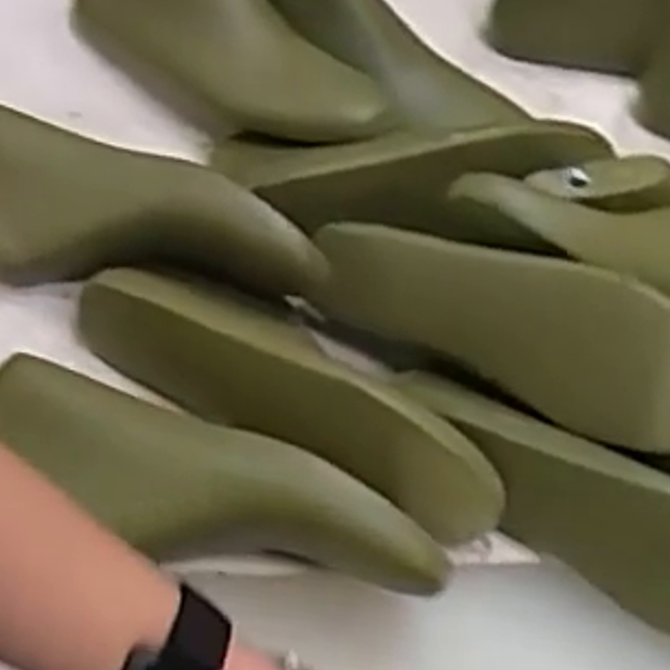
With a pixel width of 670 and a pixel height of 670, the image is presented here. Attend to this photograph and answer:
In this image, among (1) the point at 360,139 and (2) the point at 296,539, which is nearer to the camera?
(2) the point at 296,539

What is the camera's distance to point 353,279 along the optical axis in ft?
2.265

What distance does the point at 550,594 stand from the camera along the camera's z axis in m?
0.653

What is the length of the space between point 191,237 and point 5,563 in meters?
0.296

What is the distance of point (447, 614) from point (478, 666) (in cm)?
2.9

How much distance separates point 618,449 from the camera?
0.649 m

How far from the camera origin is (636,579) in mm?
652

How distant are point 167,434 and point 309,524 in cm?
8.0

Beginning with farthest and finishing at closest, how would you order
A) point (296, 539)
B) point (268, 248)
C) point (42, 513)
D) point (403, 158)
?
1. point (403, 158)
2. point (268, 248)
3. point (296, 539)
4. point (42, 513)

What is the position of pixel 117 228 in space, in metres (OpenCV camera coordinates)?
(-0.118, -0.057, 0.682)

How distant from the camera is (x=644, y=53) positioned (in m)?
0.877

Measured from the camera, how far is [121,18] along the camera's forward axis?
2.639ft

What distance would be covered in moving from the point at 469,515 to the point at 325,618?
8.8cm

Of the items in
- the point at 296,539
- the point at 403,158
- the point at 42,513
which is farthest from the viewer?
the point at 403,158

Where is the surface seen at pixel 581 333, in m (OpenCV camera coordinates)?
(0.120, -0.001, 0.649)

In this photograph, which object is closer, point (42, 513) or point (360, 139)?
point (42, 513)

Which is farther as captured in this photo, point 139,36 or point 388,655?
point 139,36

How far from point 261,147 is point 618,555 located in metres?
0.307

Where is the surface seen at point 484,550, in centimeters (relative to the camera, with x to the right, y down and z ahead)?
(7.5, 11.0, 66.6)

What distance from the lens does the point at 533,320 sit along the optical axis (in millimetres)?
656

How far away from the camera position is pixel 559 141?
0.751 m

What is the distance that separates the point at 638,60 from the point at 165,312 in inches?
16.08

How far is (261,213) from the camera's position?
659 mm
